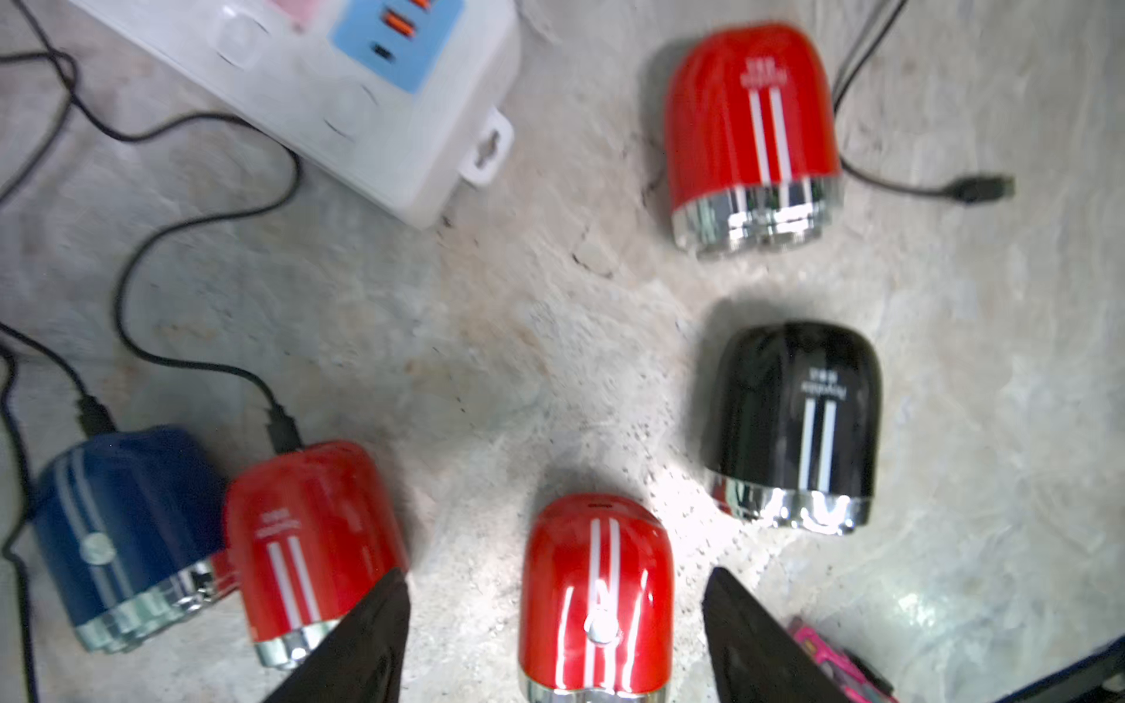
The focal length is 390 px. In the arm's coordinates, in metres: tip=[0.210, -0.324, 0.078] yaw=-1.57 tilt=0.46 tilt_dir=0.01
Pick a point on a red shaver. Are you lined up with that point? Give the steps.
Red shaver: at (599, 579)
Where the gripper would land: (555, 496)
Offset right in the image ≈ 0.015 m
Offset up in the image ≈ -0.021 m
Image right, in the arm's axes = (cos(yaw), sin(yaw)) = (cos(-1.57), sin(-1.57)) = (0.001, -1.000)
Image up, in the arm's axes = (-sin(yaw), cos(yaw)) = (1.000, 0.001)
Move = offset right × image right + offset up × image up = 0.015 × (0.001, -1.000) + (-0.021) × (1.000, 0.001) = (-0.021, -0.015) m
Goal = tip + move = (0.210, -0.324) + (-0.021, -0.015) = (0.189, -0.339) m
Length of the move = √((-0.021)² + (-0.015)²) = 0.026 m
Lined up (within 0.02 m)? 0.026 ≥ 0.02, so no
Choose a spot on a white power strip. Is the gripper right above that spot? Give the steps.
White power strip: at (400, 142)
Where the gripper would land: (555, 496)
Offset right in the image ≈ -0.052 m
Offset up in the image ≈ 0.117 m
Image right, in the arm's axes = (cos(yaw), sin(yaw)) = (cos(-1.57), sin(-1.57)) = (0.001, -1.000)
Image up, in the arm's axes = (-sin(yaw), cos(yaw)) = (1.000, 0.001)
Move = offset right × image right + offset up × image up = -0.052 × (0.001, -1.000) + 0.117 × (1.000, 0.001) = (0.117, 0.052) m
Goal = tip + move = (0.210, -0.324) + (0.117, 0.052) = (0.327, -0.272) m
Length of the move = √(0.117² + 0.052²) = 0.128 m
Lined up (within 0.02 m)? 0.128 ≥ 0.02, so no
